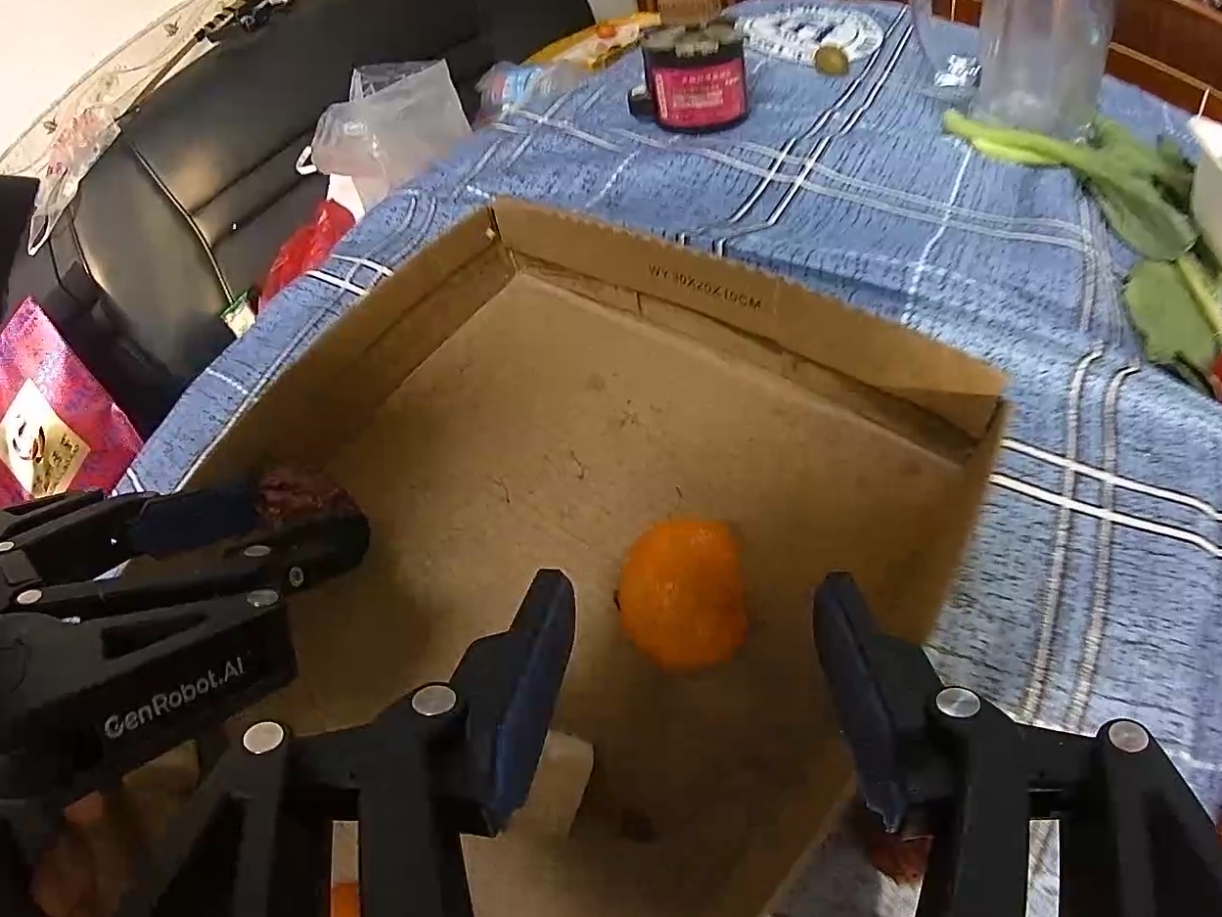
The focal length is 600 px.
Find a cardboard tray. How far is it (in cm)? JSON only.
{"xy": [550, 386], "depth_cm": 20.7}
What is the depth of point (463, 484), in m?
0.19
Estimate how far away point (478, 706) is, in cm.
7.5
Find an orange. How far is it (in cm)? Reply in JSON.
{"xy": [680, 584], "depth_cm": 12.6}
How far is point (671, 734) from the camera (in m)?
0.14
